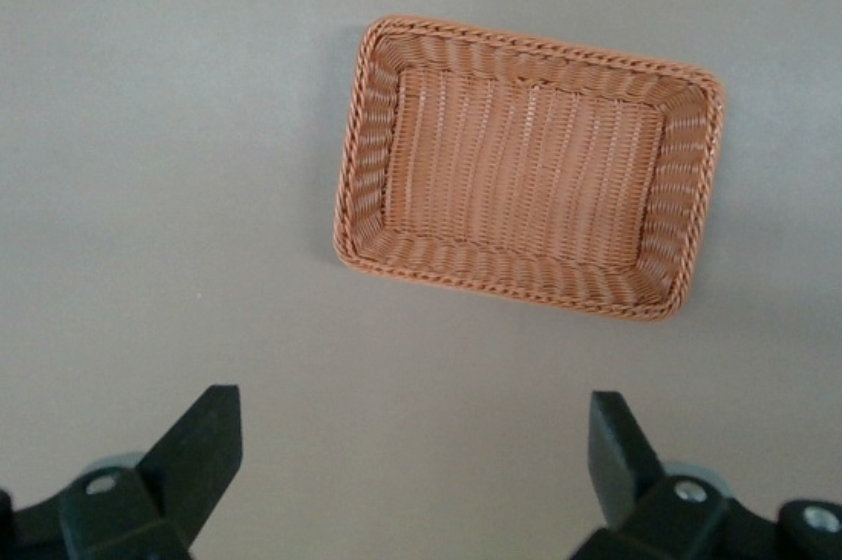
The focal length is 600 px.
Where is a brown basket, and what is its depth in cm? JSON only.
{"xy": [525, 169], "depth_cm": 61.8}
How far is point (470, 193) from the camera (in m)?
0.623
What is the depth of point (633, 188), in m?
0.617
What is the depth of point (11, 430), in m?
0.660
